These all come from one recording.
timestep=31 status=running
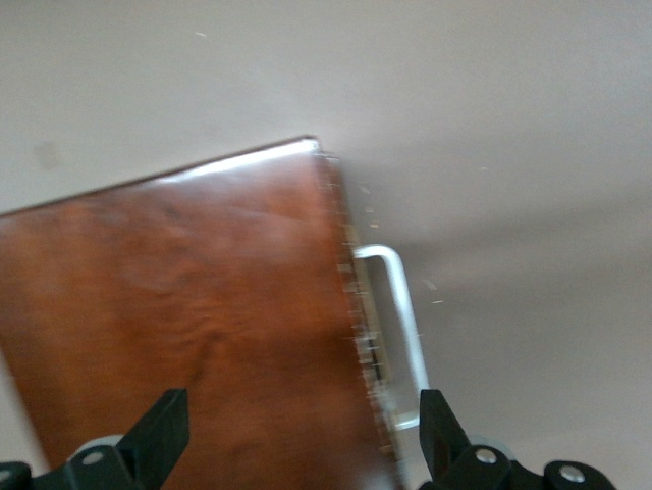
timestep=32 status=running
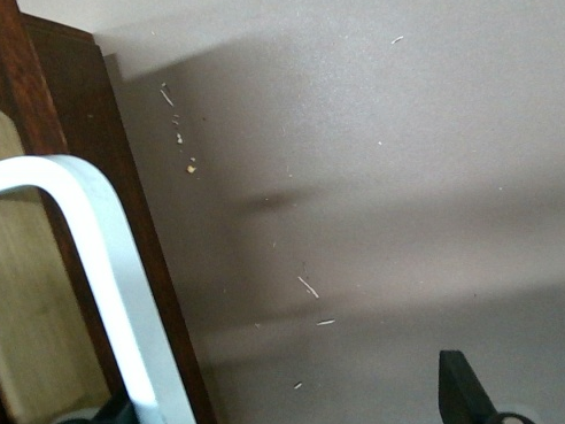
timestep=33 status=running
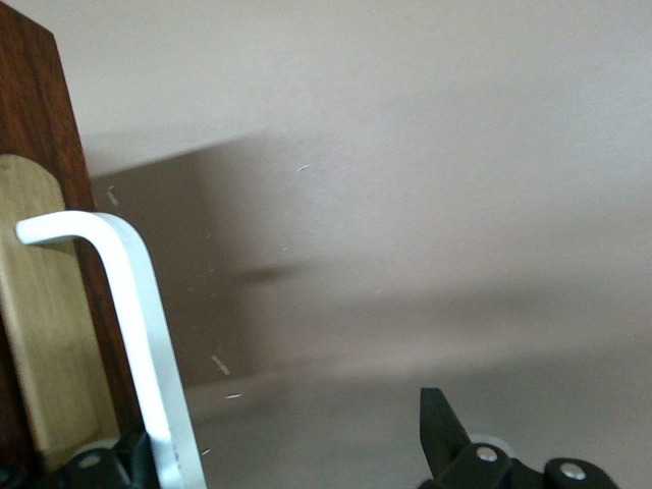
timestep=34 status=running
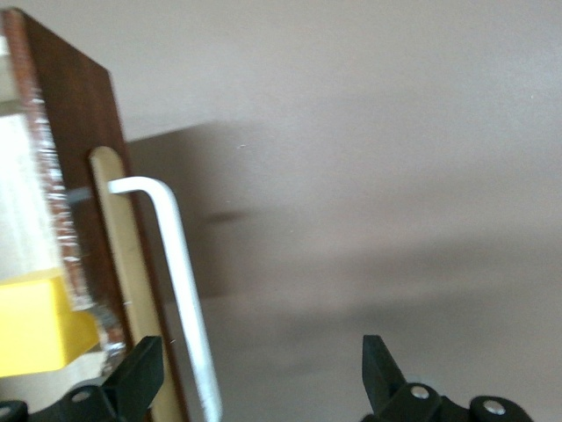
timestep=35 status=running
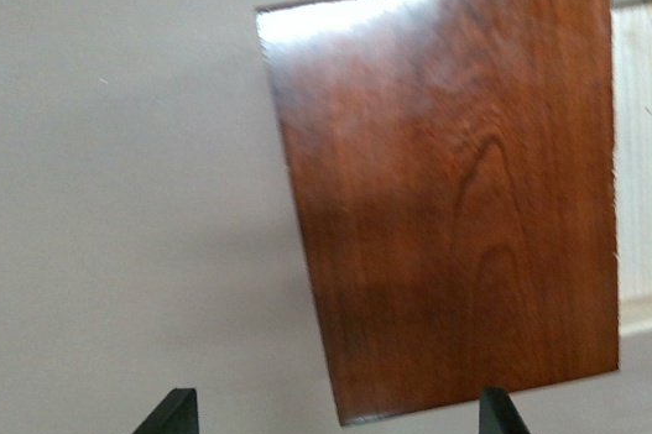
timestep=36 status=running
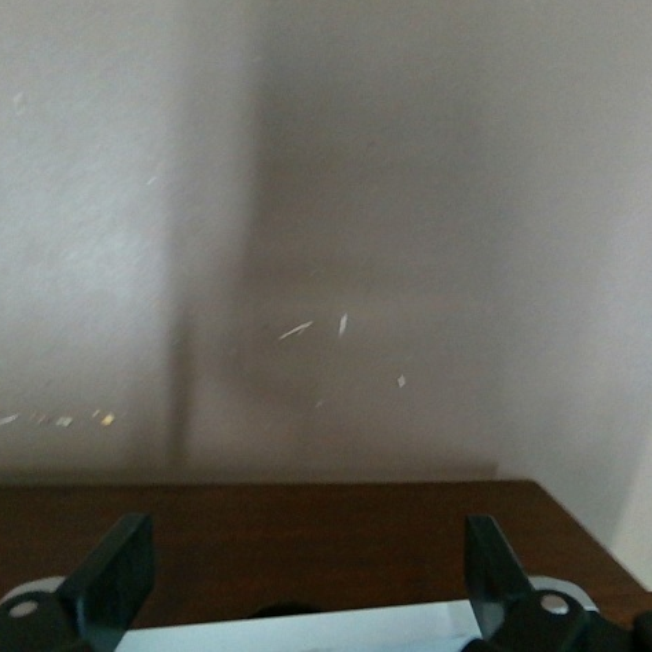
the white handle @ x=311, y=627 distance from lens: 185 mm
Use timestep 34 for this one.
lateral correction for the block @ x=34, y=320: 123 mm to the left
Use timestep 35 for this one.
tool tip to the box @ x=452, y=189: 238 mm
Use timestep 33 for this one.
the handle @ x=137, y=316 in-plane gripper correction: 46 mm to the left, then 46 mm up
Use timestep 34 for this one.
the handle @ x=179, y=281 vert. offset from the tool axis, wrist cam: 24 mm up
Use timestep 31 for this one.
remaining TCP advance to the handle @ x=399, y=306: 323 mm
